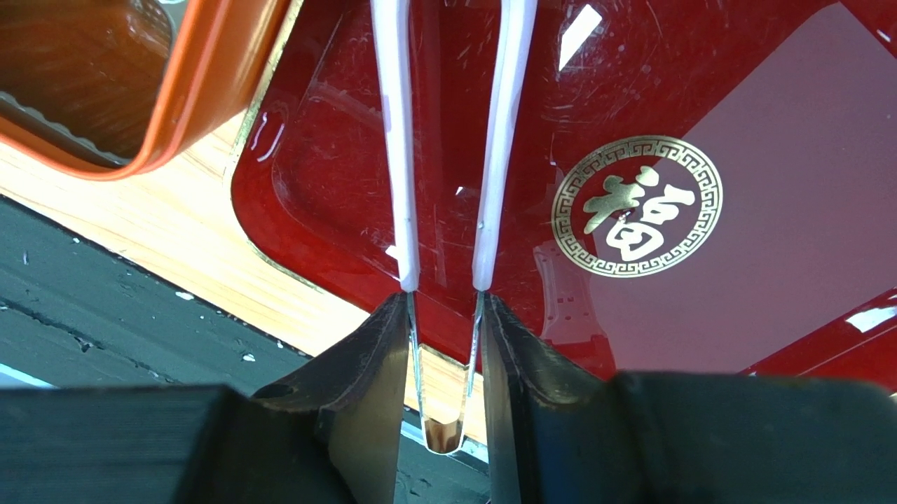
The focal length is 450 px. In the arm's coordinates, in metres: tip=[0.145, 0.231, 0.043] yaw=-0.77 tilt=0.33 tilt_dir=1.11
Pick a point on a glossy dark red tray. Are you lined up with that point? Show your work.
Glossy dark red tray: at (720, 100)
Where the gripper would land: (449, 254)
Error right in the picture ≈ 0.081 m
Error up in the picture ≈ 0.060 m
Picture right, in the arm's axes = (cos(yaw), sin(yaw)) = (cos(-0.77), sin(-0.77)) = (0.718, -0.696)
Picture up, in the arm's axes = (-sin(yaw), cos(yaw)) = (0.696, 0.718)
Move = error right × picture right + error up × picture up = 0.081 × (0.718, -0.696) + 0.060 × (0.696, 0.718) = (0.100, -0.013) m
Goal = tip + move = (0.145, 0.231) + (0.100, -0.013) = (0.245, 0.218) m
Length of the move = √(0.100² + (-0.013)²) = 0.101 m
Lined up (within 0.02 m)? 0.101 ≥ 0.02, so no
